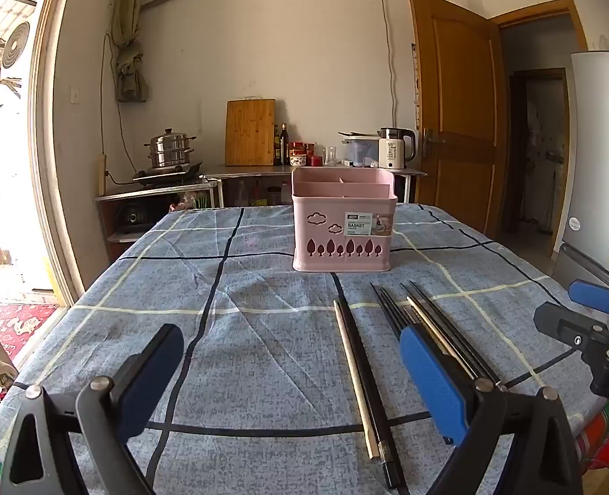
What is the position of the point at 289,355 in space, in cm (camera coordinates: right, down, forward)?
(-1.3, 10.0, 23.9)

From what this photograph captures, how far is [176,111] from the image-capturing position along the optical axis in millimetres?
1493

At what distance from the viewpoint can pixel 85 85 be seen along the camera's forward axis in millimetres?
894

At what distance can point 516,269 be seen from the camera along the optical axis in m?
0.367

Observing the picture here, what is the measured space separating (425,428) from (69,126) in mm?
1601

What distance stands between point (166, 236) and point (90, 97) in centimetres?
125.1

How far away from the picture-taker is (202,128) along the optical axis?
156.8cm

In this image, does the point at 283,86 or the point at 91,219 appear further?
the point at 283,86

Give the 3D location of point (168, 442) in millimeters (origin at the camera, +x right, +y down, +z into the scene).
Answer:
(-95, 139, 139)

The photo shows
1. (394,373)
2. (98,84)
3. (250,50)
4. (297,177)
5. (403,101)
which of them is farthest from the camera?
(403,101)

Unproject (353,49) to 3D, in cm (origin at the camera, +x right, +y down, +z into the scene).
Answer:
(35.3, -132.7, 146.9)

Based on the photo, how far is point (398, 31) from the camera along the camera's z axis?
1.422 m

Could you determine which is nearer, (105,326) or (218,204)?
(105,326)

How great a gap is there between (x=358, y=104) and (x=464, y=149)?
755 mm

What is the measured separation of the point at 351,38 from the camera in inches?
56.39

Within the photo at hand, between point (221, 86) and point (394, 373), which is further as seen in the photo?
point (221, 86)

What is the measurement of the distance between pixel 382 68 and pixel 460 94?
1.839ft

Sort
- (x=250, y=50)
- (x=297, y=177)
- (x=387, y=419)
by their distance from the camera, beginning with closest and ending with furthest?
1. (x=387, y=419)
2. (x=297, y=177)
3. (x=250, y=50)

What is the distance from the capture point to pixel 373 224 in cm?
37.0

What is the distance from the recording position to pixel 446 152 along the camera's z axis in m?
1.447

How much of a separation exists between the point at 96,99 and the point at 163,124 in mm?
532

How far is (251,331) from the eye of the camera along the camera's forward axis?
26.6 cm

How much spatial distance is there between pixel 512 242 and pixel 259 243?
306.9 cm
